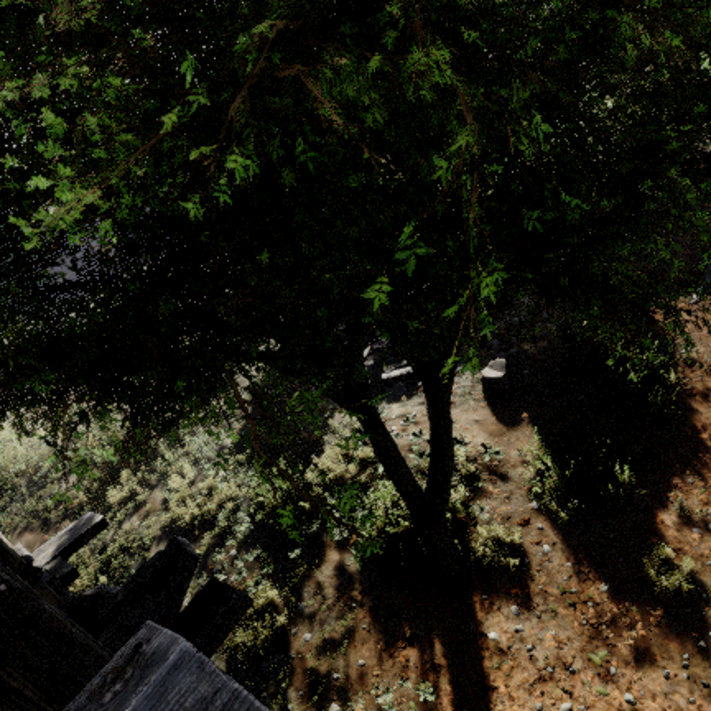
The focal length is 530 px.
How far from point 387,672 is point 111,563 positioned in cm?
519

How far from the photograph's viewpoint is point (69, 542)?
21.3 feet

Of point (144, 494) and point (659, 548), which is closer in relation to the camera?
point (659, 548)

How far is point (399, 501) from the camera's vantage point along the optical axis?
7934 millimetres

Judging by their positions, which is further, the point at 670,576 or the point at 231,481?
the point at 231,481

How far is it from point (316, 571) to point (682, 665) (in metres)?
4.42

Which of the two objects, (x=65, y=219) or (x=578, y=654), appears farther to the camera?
(x=578, y=654)

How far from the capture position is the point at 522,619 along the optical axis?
6728mm

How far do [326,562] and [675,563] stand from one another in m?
4.48

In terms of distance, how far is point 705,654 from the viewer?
6023 mm

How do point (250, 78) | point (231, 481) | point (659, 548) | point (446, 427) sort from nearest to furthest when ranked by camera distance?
1. point (250, 78)
2. point (446, 427)
3. point (659, 548)
4. point (231, 481)

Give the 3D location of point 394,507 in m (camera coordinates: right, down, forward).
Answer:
(0.55, 2.12, 7.87)

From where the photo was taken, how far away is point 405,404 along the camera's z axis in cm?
1045

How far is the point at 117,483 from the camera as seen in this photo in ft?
35.8

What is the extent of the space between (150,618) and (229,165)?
156 inches

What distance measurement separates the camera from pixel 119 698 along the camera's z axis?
113cm

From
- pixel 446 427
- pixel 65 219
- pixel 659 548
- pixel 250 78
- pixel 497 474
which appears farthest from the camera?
pixel 497 474

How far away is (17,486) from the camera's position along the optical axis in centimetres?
1228

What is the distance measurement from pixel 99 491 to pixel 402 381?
6399 mm

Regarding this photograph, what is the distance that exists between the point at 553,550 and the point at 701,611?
162 centimetres

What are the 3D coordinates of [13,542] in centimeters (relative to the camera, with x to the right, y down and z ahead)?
(-667, 356, 1079)

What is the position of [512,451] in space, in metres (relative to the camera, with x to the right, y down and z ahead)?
(2.49, 1.47, 8.59)

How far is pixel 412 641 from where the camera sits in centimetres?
693
